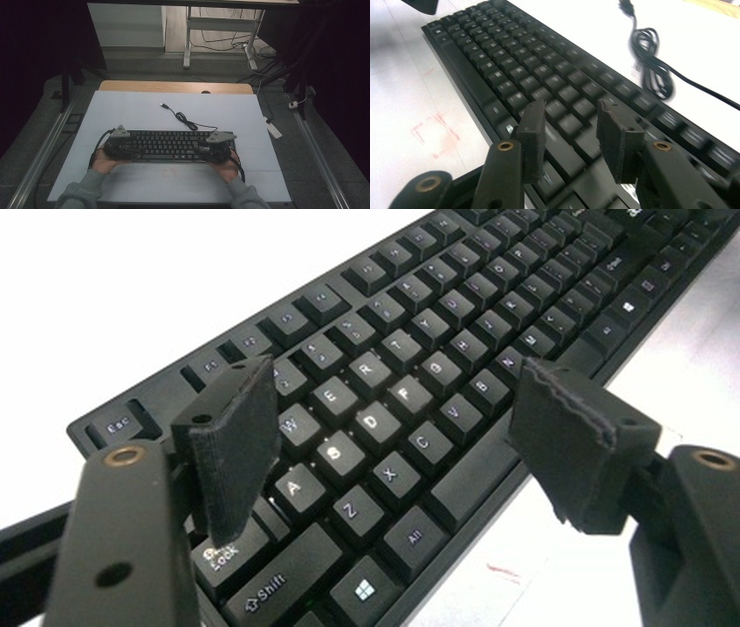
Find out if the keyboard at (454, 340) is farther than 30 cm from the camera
no

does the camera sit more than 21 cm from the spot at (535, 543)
no

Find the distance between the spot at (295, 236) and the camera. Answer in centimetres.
~22 cm

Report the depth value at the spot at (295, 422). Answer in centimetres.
~14 cm

